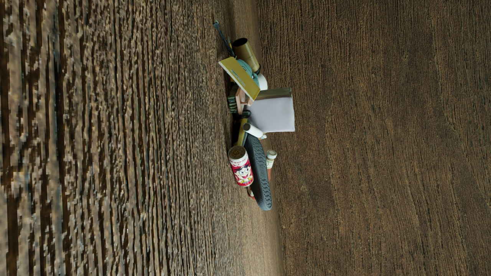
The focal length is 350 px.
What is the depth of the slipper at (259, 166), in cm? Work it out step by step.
Opposite edges: (252, 135), (263, 210)
Physical size across the view ≈ 23.9 cm
Apparent size = sqrt((263 - 252)^2 + (210 - 135)^2) = 76 px
Distance = focal length * physical size / apparent size = 350 * 23.9 / 76 = 110.1 cm
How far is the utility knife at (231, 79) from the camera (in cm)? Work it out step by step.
Opposite edges: (228, 36), (232, 82)
Physical size across the view ≈ 15.3 cm
Apparent size = sqrt((232 - 228)^2 + (82 - 36)^2) = 46 px
Distance = focal length * physical size / apparent size = 350 * 15.3 / 46 = 116.4 cm
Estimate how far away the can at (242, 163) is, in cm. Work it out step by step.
Opposite edges: (235, 145), (246, 186)
Physical size across the view ≈ 12.0 cm
Apparent size = sqrt((246 - 235)^2 + (186 - 145)^2) = 42 px
Distance = focal length * physical size / apparent size = 350 * 12.0 / 42 = 100.0 cm
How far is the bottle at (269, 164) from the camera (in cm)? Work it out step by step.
Opposite edges: (275, 151), (252, 199)
Physical size across the view ≈ 18.4 cm
Apparent size = sqrt((275 - 252)^2 + (199 - 151)^2) = 53 px
Distance = focal length * physical size / apparent size = 350 * 18.4 / 53 = 121.5 cm
